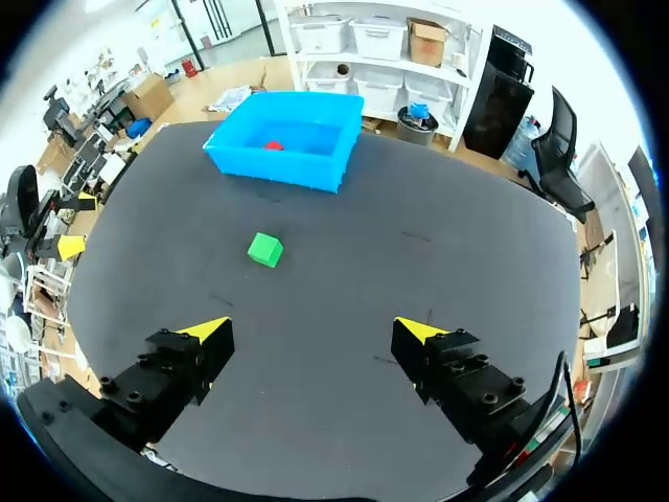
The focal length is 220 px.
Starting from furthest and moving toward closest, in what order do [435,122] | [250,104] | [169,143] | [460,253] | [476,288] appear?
[435,122], [169,143], [250,104], [460,253], [476,288]

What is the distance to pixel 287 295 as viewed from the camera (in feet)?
0.849

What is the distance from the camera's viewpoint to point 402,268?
0.842 feet

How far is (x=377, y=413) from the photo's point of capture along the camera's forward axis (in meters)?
0.189

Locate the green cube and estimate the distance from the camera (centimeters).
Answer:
[267,250], 25.5 centimeters

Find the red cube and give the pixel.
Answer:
[274,144]

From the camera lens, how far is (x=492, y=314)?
21.4 cm

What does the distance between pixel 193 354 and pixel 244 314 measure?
210 millimetres

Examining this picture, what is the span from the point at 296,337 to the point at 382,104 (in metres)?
1.446

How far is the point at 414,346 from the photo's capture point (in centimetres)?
8.4

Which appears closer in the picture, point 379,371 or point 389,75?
point 379,371

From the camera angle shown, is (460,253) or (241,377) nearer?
(241,377)

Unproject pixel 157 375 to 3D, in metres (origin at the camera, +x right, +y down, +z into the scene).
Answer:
(-0.047, 0.038, 0.041)

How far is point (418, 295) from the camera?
0.790ft

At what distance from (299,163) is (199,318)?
248mm

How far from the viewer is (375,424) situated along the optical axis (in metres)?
0.184

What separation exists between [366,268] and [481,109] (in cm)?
151.5

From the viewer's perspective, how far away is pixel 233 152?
11.19 inches

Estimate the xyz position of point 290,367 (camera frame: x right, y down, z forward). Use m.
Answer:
(-0.037, 0.141, 0.223)
